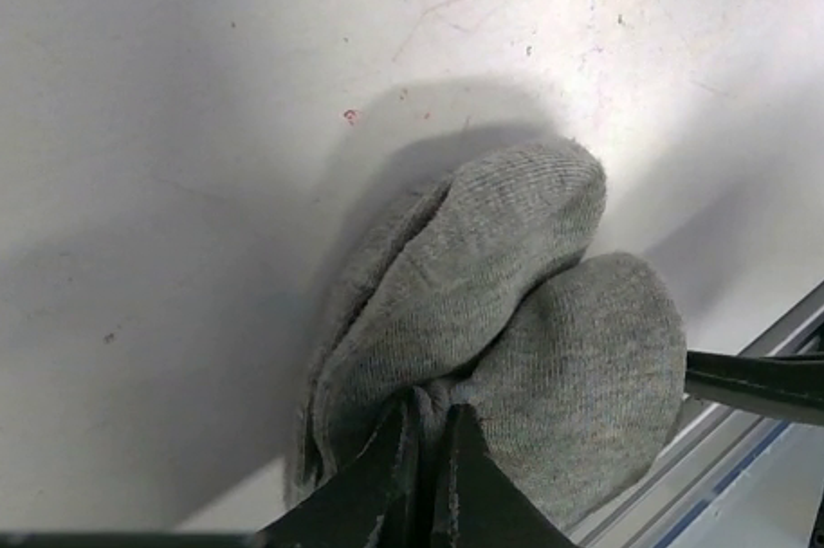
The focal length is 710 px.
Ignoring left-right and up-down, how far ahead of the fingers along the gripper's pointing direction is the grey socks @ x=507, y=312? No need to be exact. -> About 2 centimeters
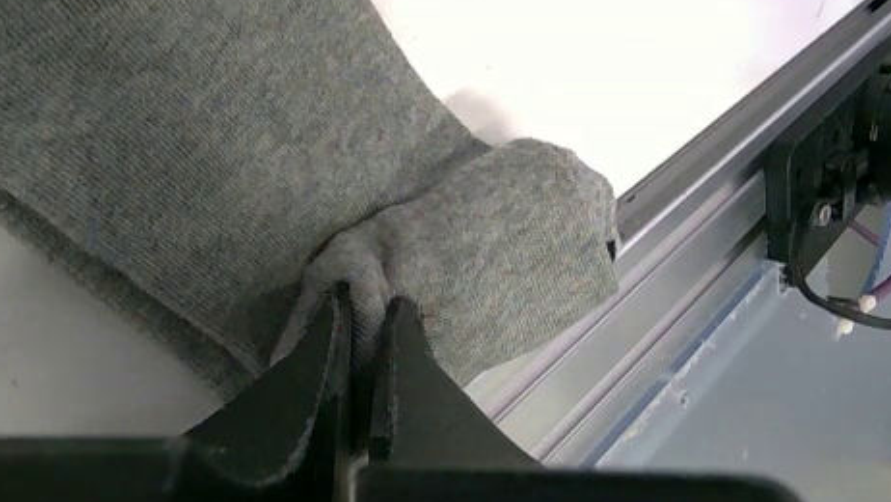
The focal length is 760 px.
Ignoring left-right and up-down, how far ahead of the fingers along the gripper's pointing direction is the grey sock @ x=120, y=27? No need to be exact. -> About 2 centimeters
